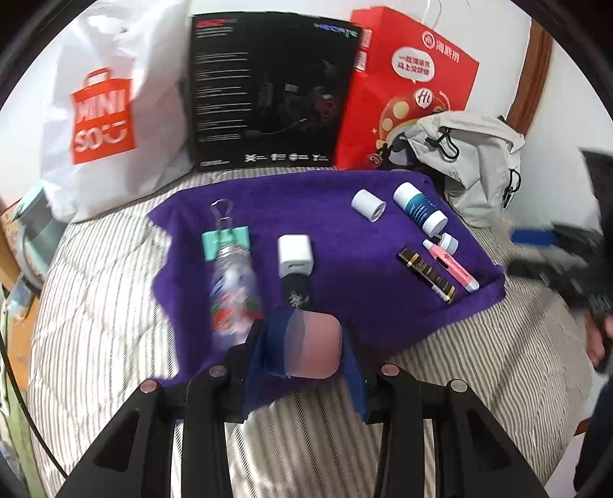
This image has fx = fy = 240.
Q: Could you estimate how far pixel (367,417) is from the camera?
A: approximately 6.4 centimeters
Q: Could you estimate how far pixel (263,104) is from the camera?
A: approximately 24.7 centimeters
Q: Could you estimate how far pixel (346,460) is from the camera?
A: approximately 12.6 centimeters
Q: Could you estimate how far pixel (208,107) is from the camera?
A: approximately 23.0 centimeters
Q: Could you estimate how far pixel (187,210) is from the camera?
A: approximately 21.3 centimeters
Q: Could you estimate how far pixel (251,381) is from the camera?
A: approximately 7.9 centimeters
